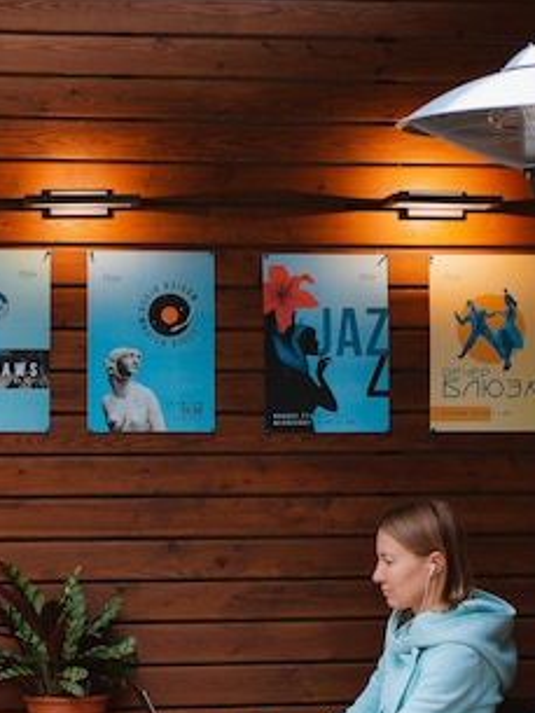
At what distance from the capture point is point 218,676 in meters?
5.66

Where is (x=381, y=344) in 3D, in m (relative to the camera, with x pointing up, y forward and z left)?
(0.03, 5.78, -0.32)

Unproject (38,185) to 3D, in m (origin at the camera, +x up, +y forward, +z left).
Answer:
(0.47, 5.69, 0.64)

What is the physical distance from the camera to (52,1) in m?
5.73

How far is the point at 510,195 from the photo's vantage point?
232 inches

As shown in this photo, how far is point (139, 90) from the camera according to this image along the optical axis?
575cm

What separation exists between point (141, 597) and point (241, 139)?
1.32 metres

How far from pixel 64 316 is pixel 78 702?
1072 mm

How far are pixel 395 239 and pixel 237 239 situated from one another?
456 millimetres

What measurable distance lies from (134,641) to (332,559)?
61cm

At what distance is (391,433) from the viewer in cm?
577

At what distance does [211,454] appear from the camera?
569 centimetres

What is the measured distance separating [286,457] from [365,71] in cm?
112

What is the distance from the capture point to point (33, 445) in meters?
5.63

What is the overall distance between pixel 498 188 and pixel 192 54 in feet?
3.13

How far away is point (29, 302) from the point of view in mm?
5641

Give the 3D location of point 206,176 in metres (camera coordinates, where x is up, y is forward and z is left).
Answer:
(0.50, 5.75, 0.17)

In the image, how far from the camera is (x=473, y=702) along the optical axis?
5144 mm
